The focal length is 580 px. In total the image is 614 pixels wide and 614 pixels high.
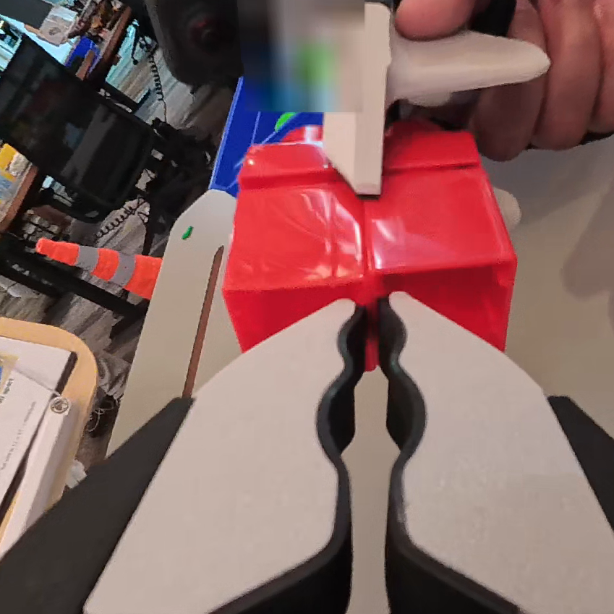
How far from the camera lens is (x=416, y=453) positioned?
0.267 ft

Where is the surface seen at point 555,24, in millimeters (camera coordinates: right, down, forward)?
(83, -93, 191)

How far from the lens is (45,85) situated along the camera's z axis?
2750mm

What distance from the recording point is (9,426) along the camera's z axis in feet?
1.444

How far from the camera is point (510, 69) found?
0.154 m

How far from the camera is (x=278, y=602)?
65 millimetres

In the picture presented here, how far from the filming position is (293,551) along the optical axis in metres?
0.069

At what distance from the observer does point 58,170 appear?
2799mm

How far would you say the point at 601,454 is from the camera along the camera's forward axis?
0.257 ft

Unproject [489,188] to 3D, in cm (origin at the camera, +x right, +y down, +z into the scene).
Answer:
(4.6, -2.8, 14.1)

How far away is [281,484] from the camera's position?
0.257 feet
